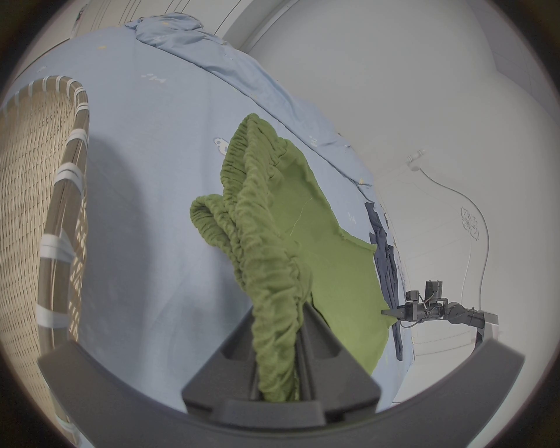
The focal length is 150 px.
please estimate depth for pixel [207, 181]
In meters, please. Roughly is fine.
0.17
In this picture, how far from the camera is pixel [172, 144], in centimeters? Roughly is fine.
15
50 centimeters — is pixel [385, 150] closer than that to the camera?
no
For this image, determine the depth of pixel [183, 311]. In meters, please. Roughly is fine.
0.10
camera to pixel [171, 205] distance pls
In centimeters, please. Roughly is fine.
13
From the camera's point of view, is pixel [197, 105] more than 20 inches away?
no
